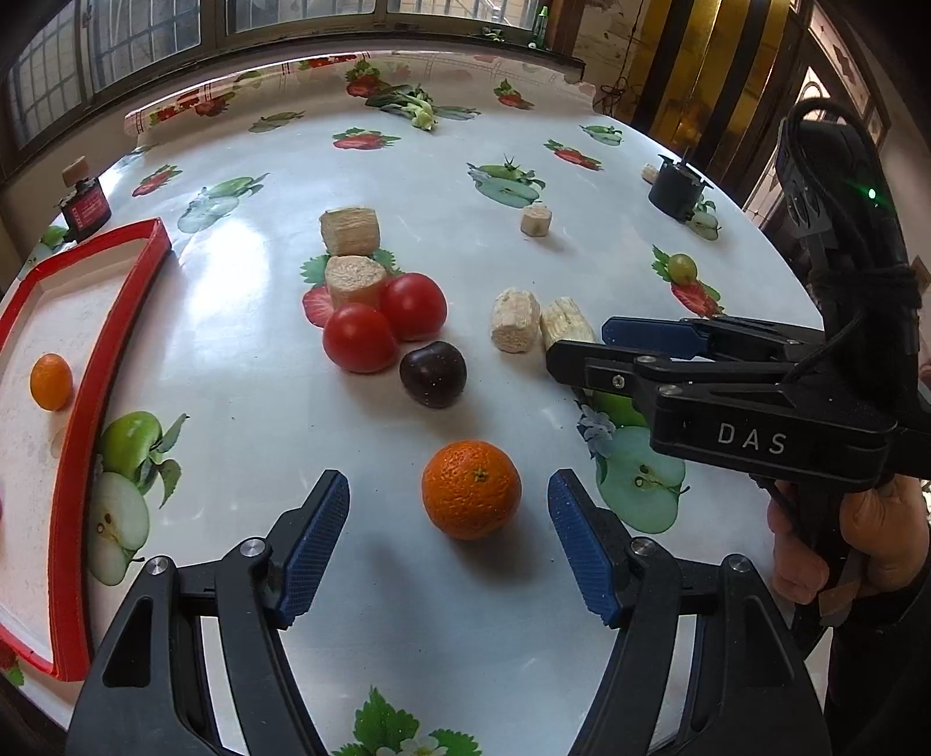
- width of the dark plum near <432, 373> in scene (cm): 2.8
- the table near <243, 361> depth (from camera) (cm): 16.3
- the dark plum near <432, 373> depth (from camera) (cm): 14.8
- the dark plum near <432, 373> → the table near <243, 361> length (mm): 100
